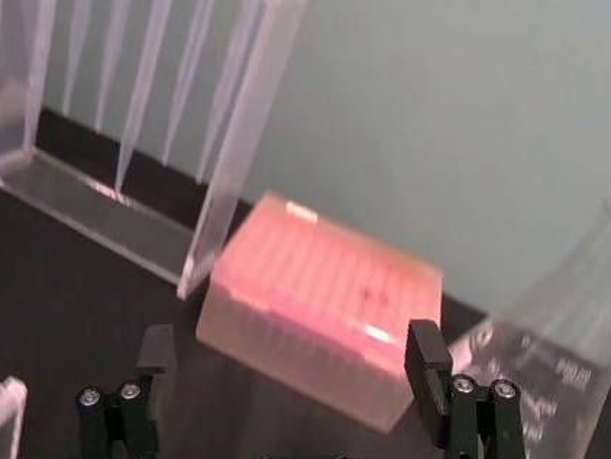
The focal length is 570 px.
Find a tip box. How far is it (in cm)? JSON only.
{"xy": [322, 294], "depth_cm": 28.5}
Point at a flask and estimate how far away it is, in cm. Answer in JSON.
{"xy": [575, 365], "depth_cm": 25.4}
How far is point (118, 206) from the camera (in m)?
0.386
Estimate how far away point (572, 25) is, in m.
0.569
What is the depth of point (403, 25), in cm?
62.4
